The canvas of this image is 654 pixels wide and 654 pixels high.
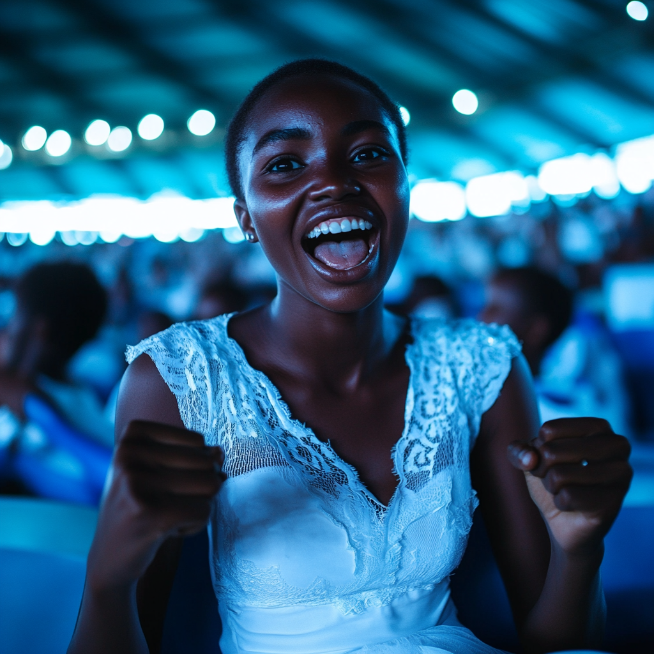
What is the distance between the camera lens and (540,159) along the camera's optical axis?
1406cm

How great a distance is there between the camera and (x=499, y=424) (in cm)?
120

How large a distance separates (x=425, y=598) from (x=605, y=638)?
643 mm

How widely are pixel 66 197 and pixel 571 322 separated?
17476 mm

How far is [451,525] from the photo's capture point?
105 cm

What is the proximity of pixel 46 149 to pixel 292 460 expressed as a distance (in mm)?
15662

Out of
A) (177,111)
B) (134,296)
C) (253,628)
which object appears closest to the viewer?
(253,628)

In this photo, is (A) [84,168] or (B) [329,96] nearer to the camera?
(B) [329,96]

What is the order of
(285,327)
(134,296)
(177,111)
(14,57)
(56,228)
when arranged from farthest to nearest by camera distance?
(56,228), (177,111), (14,57), (134,296), (285,327)

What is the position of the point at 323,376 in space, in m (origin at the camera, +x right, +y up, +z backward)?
(-0.01, -0.10, -1.18)

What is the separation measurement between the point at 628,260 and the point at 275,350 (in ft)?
17.6

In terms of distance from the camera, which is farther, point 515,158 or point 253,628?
point 515,158

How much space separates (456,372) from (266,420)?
425 millimetres

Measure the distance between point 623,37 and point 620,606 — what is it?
417 inches

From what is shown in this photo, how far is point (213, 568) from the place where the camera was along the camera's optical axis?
1047 mm

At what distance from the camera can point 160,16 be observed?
10.1m

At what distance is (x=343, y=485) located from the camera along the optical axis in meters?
1.01

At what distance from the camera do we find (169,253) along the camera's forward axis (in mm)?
10789

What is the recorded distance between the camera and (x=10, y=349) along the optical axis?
2.07 m

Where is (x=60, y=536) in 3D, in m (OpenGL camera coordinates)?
(-0.56, -0.44, -1.26)

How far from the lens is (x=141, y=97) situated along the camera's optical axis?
13.1 meters

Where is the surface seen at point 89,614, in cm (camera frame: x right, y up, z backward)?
(-30, -36, -76)

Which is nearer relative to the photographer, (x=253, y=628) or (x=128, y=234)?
(x=253, y=628)
